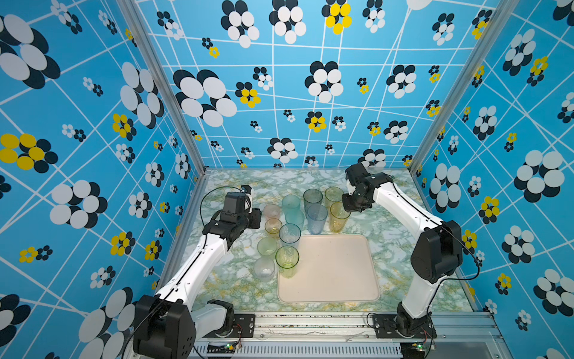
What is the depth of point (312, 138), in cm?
111.2
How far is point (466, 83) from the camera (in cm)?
86.0
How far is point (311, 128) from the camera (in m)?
1.09
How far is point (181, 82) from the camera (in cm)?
90.1
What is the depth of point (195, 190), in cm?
119.4
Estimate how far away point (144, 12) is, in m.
0.72
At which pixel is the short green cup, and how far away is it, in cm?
(267, 246), 93.5 cm
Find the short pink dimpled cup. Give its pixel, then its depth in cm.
(271, 211), 101.4 cm
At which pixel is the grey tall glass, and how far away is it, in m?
(313, 196), 0.964 m
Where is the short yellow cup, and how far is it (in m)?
(273, 226), 0.973 m
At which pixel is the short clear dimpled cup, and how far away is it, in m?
(264, 269), 0.876 m
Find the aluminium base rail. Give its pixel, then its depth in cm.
(328, 336), 74.2 cm
